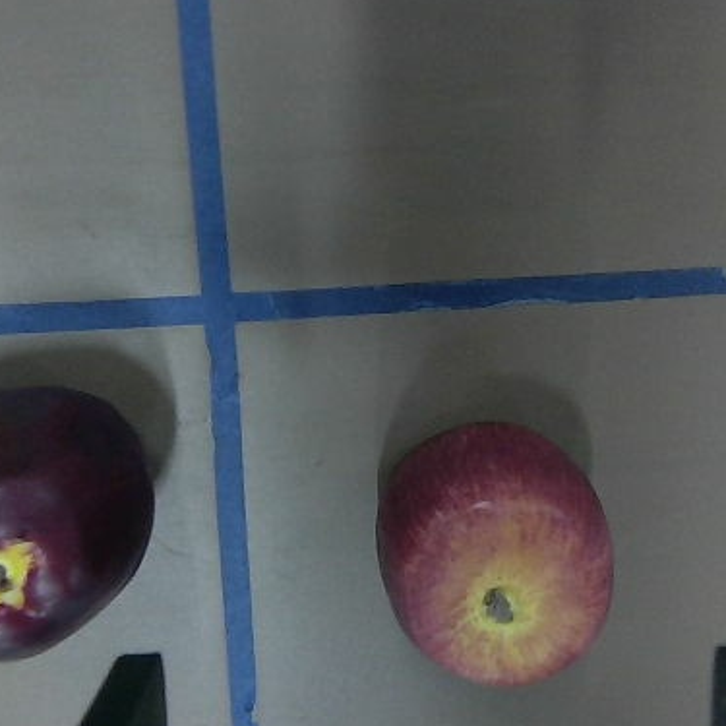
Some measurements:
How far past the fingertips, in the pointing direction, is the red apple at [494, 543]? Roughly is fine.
10 centimeters.

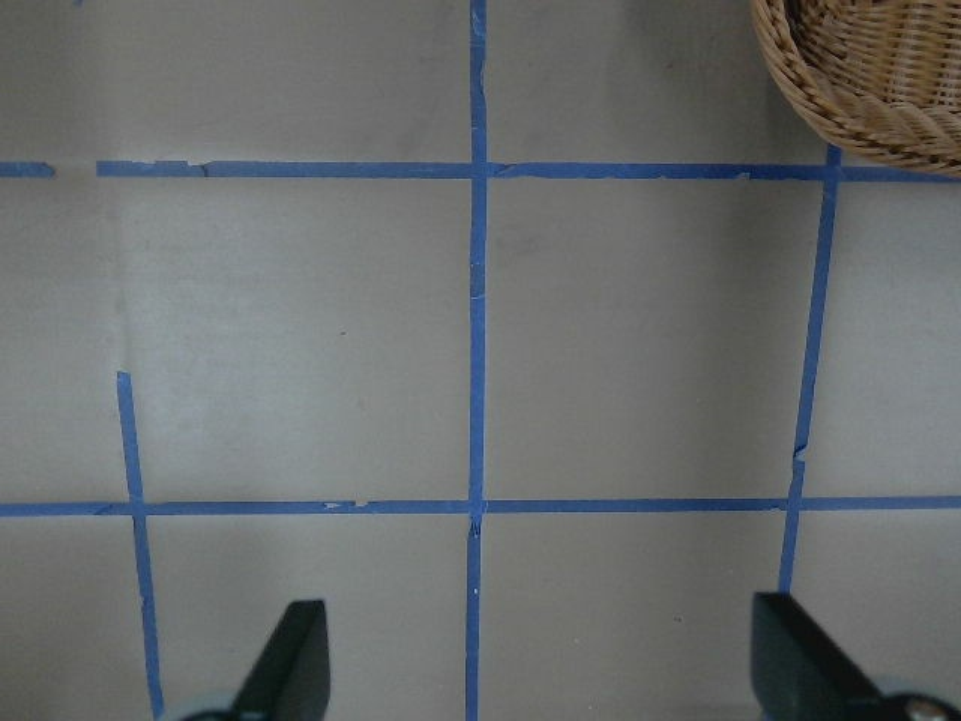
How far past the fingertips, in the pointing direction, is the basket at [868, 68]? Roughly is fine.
31 centimeters.

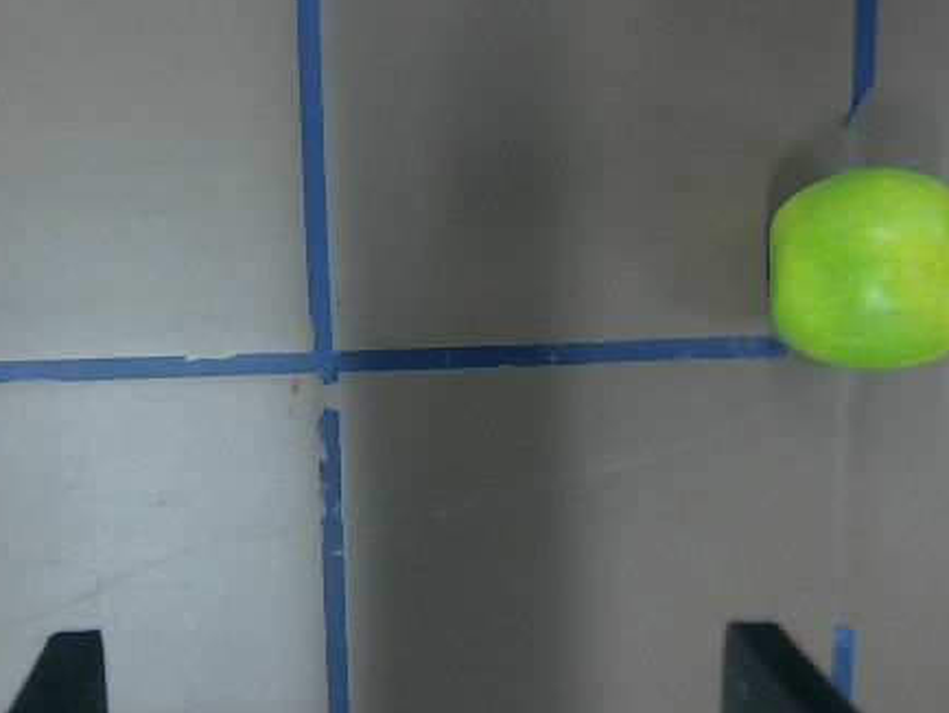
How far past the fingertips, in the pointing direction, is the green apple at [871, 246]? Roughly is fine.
24 centimeters.

